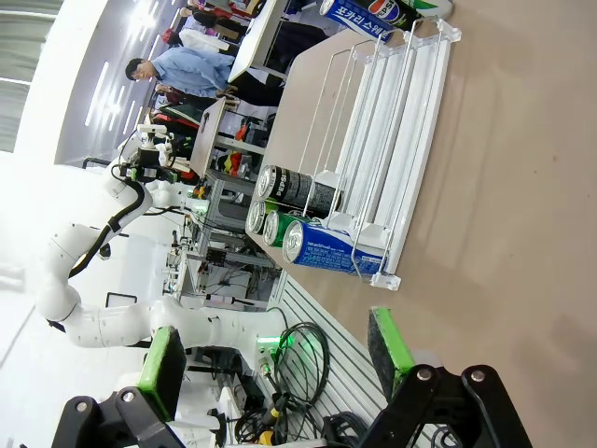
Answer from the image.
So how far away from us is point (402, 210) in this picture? Roughly 0.437 metres
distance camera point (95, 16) Roughly 3.224 metres
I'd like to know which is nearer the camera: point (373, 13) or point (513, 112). Point (513, 112)
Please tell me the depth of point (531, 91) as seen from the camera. Roughly 0.283 metres
